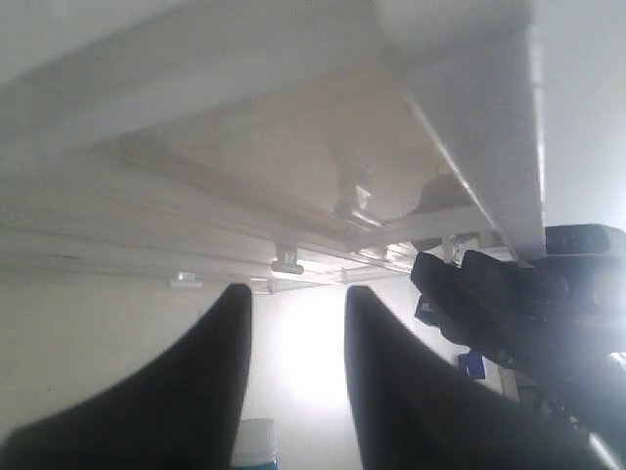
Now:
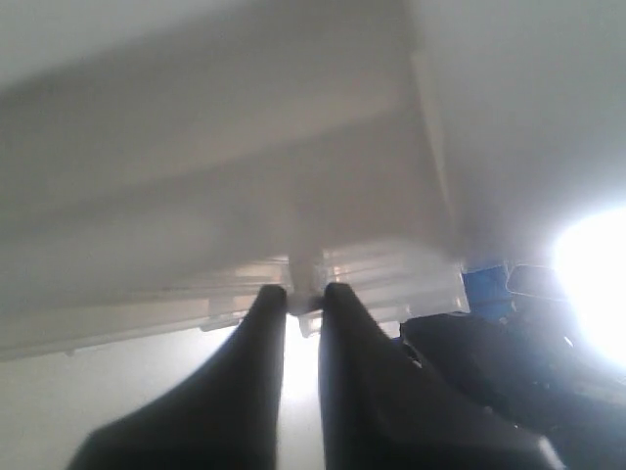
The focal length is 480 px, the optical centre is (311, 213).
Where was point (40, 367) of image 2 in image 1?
[138, 300]
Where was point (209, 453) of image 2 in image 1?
on the gripper
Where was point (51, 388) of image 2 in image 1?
[145, 319]
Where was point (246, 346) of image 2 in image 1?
on the gripper
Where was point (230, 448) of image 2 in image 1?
on the gripper
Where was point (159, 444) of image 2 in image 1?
on the gripper
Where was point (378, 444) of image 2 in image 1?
on the gripper
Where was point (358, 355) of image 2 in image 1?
on the gripper
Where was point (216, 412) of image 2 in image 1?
on the gripper
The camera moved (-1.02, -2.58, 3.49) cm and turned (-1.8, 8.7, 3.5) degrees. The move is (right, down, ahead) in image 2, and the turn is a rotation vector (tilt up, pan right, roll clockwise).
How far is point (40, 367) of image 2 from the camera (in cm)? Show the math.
In image 1: (138, 300)
Lens distortion: small
Corrected for the turn = (138, 300) rotated by (1.8, -8.7, -3.5) degrees = (57, 303)
Shift in y = 303 - 367 = -64 px
Pixels from centre = 303 - 213 = 90 px
Depth = (focal length * move down - pixels from centre * move ahead) / shift = (480 * (-2.58) - 90 * 3.49) / (-64) = (-1238.4 - 314.1) / (-64) = -1552.5 / (-64) = 24.3 cm
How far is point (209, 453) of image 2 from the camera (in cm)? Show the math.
In image 1: it moves with the camera, so can't triangulate
Depth: about 5.2 cm
